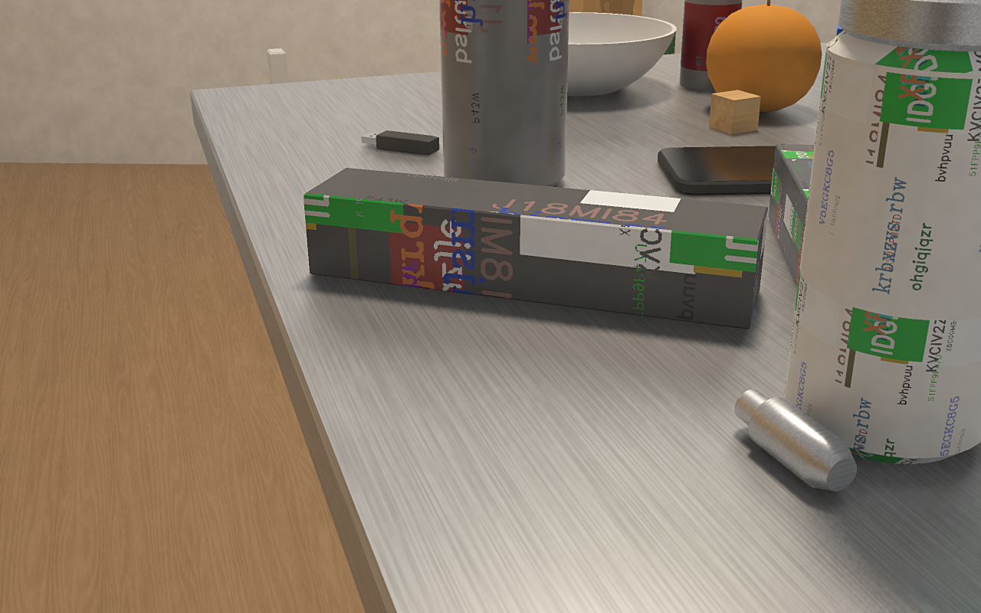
<question>Distance between the block at 734,112 and the plug at 797,440 please
[meters]</question>
<answer>0.436 meters</answer>
<question>Distance between the box at 540,244 and point 535,180 please
[meters]</question>
<answer>0.151 meters</answer>
<question>Distance between point 411,575 and point 487,209 please
[meters]</question>
<answer>0.204 meters</answer>
<question>Distance between point 51,11 and point 927,260 please
[meters]</question>
<answer>3.361 meters</answer>
<question>Distance between point 109,195 and point 972,26 please
[meters]</question>
<answer>3.070 meters</answer>
<question>Say how much deeper the box at 540,244 sits than the plug at 797,440. [meters]</question>
<answer>0.124 meters</answer>
